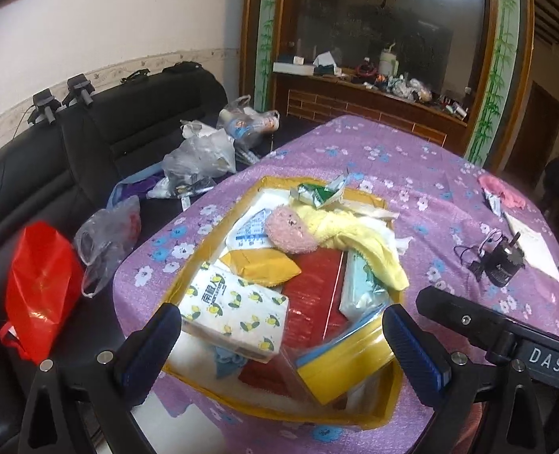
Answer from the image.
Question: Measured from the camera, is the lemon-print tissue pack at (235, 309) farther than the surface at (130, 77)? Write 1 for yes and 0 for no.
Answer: 0

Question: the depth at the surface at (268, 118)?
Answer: 1168 millimeters

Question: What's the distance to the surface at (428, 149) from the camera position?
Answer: 671 millimeters

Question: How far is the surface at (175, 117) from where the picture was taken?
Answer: 1083 millimeters

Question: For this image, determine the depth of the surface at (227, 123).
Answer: 1178 millimeters

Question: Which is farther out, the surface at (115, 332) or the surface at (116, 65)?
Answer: The surface at (116, 65)

